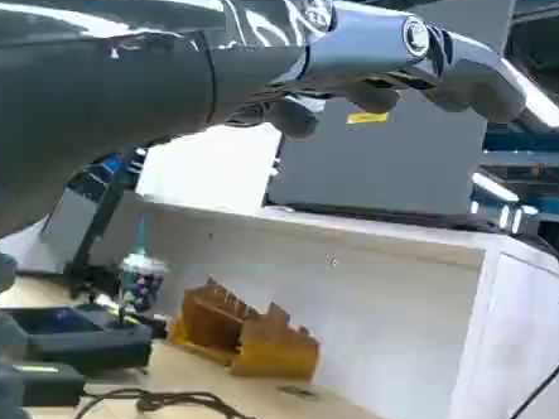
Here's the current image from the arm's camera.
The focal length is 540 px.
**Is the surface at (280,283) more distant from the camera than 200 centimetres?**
no

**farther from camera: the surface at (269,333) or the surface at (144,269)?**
the surface at (144,269)

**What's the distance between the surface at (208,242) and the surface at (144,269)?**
16.9 centimetres

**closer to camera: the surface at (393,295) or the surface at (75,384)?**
the surface at (75,384)

